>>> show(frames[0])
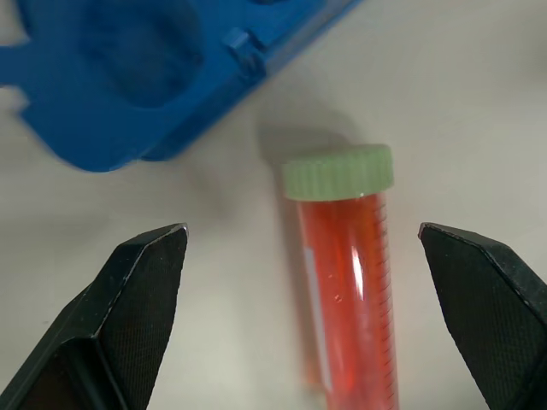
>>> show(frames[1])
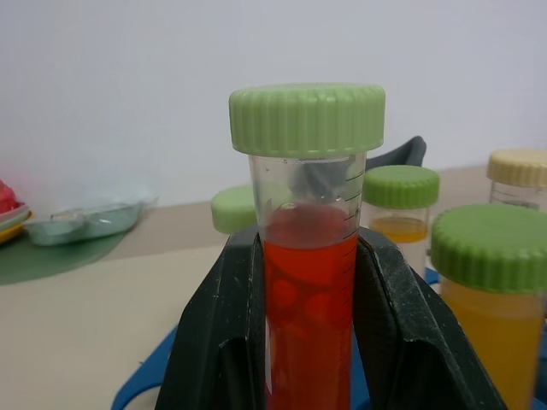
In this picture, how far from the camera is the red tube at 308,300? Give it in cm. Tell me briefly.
Its depth is about 7.8 cm.

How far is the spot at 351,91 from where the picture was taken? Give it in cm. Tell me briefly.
Roughly 6.2 cm from the viewpoint.

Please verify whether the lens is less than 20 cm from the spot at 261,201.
yes

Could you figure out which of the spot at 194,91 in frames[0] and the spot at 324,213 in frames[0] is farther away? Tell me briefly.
That would be the spot at 324,213 in frames[0].

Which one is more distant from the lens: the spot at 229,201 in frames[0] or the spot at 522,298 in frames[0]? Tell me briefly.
The spot at 229,201 in frames[0] lies farther out.

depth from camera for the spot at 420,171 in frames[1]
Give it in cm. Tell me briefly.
Around 16.3 cm.

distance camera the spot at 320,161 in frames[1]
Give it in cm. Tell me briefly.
Close to 6.7 cm.

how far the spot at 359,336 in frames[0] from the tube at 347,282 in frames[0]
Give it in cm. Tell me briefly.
Just about 2.1 cm.

